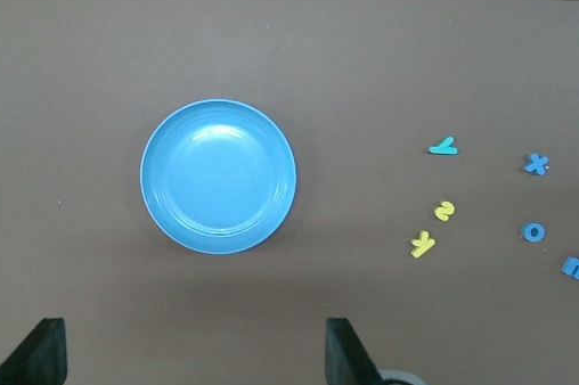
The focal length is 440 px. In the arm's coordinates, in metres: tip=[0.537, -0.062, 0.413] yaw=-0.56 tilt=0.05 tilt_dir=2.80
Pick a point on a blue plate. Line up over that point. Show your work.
Blue plate: at (217, 168)
Where the gripper would land: (233, 177)
Error right in the image: about -0.022 m
Error up in the image: about 0.012 m
Image right, in the arm's axes = (cos(yaw), sin(yaw)) = (cos(-0.56), sin(-0.56)) = (0.847, -0.531)
Image up, in the arm's axes = (-sin(yaw), cos(yaw)) = (0.531, 0.847)
Move = error right * image right + error up * image up = -0.022 * (0.847, -0.531) + 0.012 * (0.531, 0.847) = (-0.012, 0.022) m
New position = tip + move = (0.537, -0.062) + (-0.012, 0.022) = (0.525, -0.040) m
Length of the move = sqrt((-0.012)^2 + 0.022^2) = 0.025 m
Lined up to begin with (within 0.02 m)? 0.025 >= 0.02, so no
